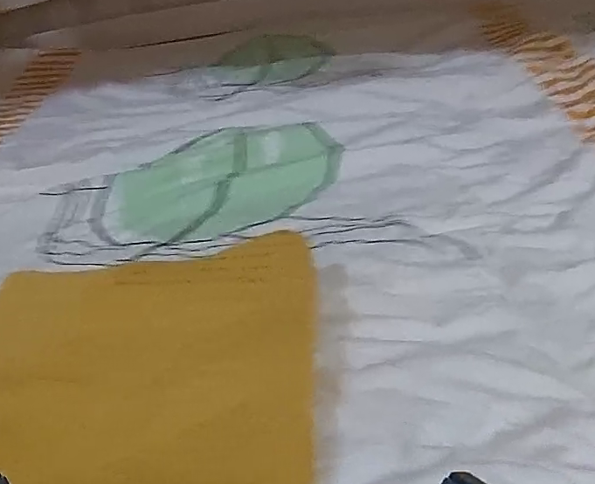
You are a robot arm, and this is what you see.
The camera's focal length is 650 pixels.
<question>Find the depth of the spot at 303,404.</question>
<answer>I'd say 275 mm.</answer>
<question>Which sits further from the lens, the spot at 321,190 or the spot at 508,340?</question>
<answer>The spot at 321,190 is farther.</answer>
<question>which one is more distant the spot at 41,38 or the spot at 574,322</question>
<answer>That would be the spot at 41,38.</answer>
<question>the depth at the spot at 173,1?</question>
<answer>1273 mm, roughly.</answer>
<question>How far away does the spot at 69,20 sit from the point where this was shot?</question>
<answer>Maybe 1279 mm.</answer>
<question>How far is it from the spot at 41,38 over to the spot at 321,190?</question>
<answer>The distance is about 996 mm.</answer>
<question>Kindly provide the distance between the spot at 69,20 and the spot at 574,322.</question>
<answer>Close to 1246 mm.</answer>
